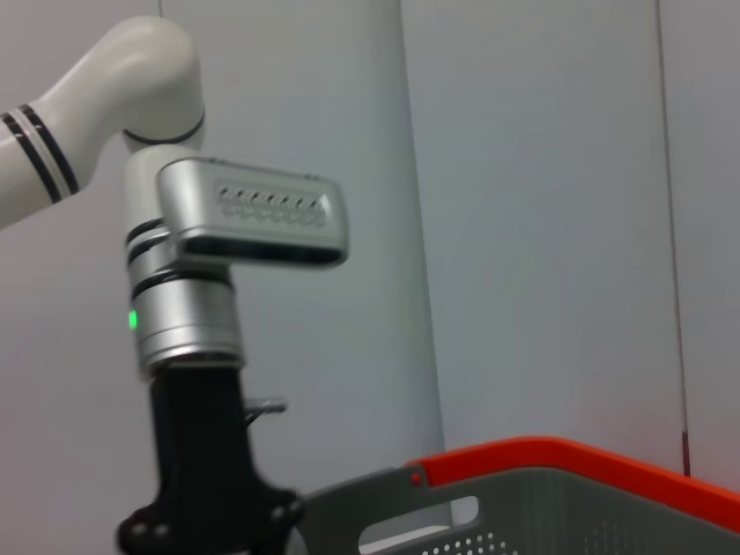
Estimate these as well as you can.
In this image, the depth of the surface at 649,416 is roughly 21.9 inches.
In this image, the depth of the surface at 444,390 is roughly 34.6 inches.
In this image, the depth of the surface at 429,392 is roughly 35.4 inches.
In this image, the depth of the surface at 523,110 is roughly 25.8 inches.
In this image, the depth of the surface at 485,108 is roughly 27.8 inches.
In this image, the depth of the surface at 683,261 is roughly 19.8 inches.
